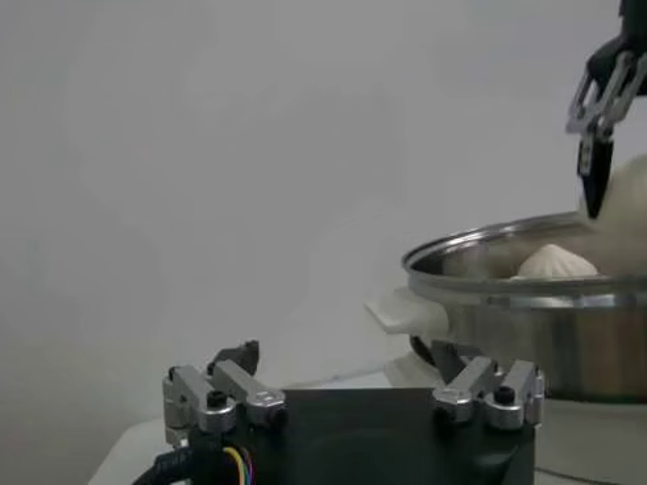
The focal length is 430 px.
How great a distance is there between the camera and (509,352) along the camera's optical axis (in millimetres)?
269

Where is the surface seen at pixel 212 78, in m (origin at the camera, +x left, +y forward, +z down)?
(0.156, 0.609, -0.230)

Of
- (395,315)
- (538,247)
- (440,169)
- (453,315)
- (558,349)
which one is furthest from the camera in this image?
(440,169)

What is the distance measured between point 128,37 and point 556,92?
0.636 metres

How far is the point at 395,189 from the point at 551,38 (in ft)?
1.086

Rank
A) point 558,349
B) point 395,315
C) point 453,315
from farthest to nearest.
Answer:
point 395,315 > point 453,315 > point 558,349

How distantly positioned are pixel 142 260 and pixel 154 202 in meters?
0.087

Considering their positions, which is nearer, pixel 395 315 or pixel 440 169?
pixel 395 315

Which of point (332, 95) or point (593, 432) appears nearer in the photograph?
point (593, 432)

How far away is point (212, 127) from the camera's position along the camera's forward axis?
61.9cm

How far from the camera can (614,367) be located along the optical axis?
9.39 inches

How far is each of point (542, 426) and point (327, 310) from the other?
42.9cm

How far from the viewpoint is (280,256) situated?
0.656 metres

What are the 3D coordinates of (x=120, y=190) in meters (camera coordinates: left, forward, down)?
(0.289, 0.614, -0.074)

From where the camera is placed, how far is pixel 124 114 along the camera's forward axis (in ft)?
1.973

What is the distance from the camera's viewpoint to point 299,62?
0.621m

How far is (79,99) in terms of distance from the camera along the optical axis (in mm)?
591

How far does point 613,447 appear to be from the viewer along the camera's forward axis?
9.88 inches

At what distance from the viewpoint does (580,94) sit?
31.0cm

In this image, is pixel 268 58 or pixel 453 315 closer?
pixel 453 315

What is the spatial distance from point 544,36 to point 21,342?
35.66 inches

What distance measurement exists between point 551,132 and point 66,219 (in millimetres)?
739

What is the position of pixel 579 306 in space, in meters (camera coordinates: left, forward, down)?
(-0.143, 0.239, 0.036)
